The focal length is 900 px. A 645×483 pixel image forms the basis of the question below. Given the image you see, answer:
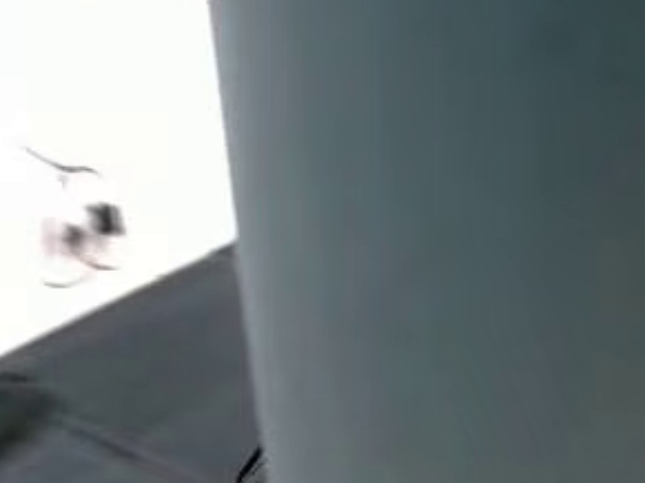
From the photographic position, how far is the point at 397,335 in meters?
0.05

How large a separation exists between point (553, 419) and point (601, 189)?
0.01m

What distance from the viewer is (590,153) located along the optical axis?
0.130ft

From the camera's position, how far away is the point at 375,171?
0.04 meters

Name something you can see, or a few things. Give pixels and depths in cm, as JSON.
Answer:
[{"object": "leg", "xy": [630, 264], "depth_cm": 4.1}]

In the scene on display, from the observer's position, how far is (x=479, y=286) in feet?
0.14

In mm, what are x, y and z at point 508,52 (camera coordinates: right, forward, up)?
(8, 39, 8)

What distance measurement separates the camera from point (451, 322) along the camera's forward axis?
4.5 centimetres

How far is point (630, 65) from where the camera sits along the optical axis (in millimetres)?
38

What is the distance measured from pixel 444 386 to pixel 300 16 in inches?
0.79

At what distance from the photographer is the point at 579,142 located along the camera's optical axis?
0.04 m

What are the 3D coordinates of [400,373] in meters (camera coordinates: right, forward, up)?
(0.004, 0.048, -0.007)

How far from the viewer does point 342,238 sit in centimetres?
4.7

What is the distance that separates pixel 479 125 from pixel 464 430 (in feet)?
0.06
